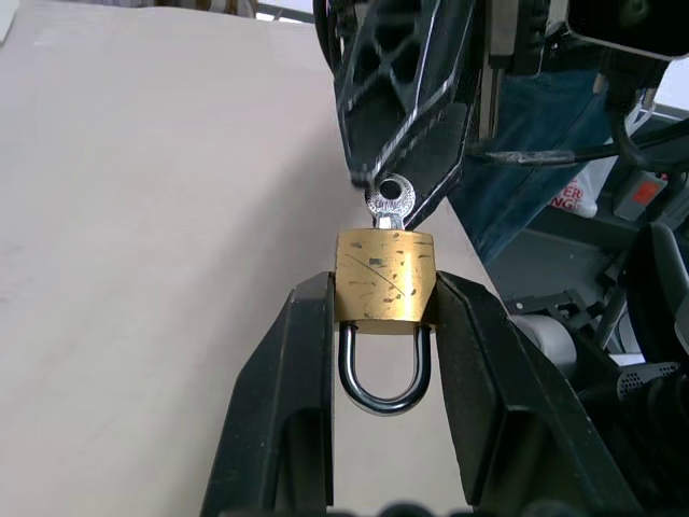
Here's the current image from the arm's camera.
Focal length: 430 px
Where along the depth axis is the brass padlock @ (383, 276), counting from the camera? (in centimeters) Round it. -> 9 centimeters.
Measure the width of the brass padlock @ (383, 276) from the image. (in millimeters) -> 23 millimeters.
